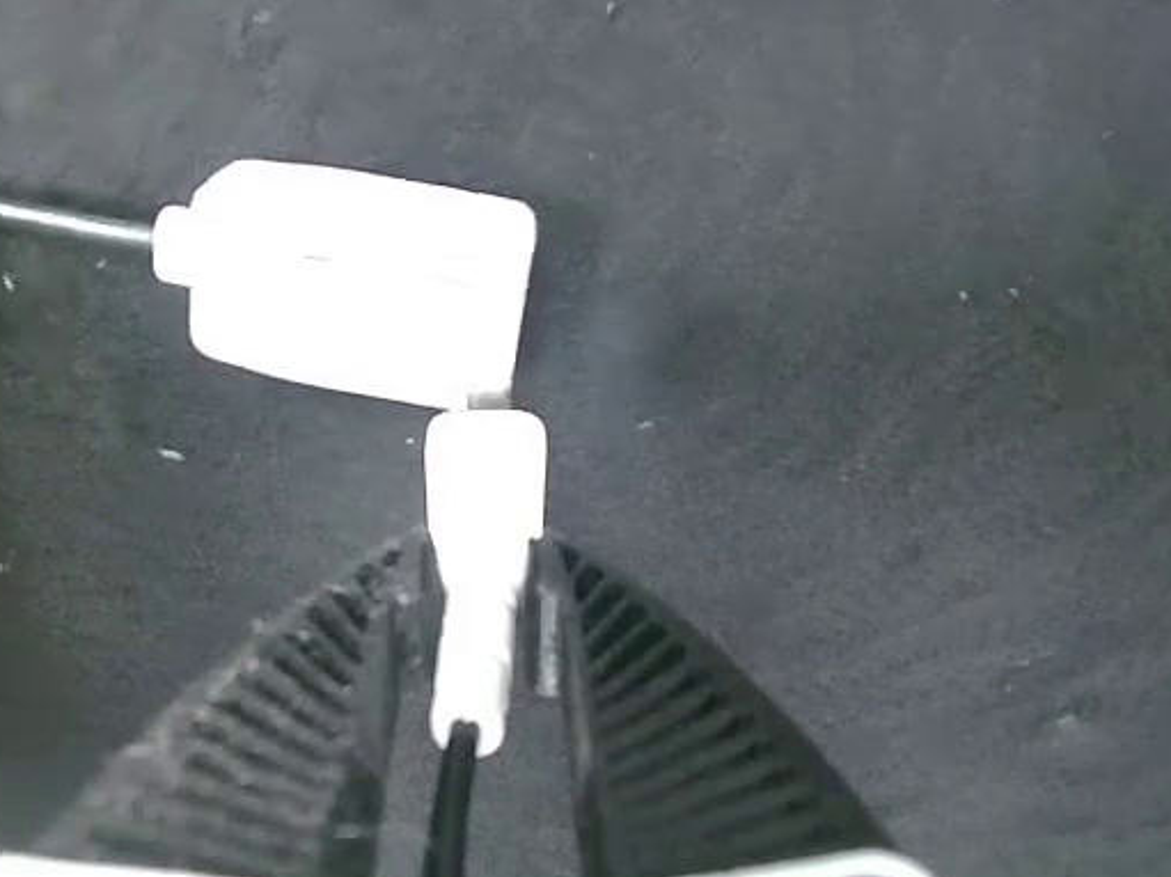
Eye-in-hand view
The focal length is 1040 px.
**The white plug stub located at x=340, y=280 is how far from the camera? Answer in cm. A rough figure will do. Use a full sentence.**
The camera sees the white plug stub located at x=340, y=280 at a depth of 15 centimeters.

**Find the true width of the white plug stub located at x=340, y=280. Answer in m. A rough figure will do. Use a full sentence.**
Edge to edge, the white plug stub located at x=340, y=280 spans 0.03 meters.

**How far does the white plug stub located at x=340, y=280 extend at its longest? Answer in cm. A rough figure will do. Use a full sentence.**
Measured end to end, the white plug stub located at x=340, y=280 is approximately 6 centimeters.

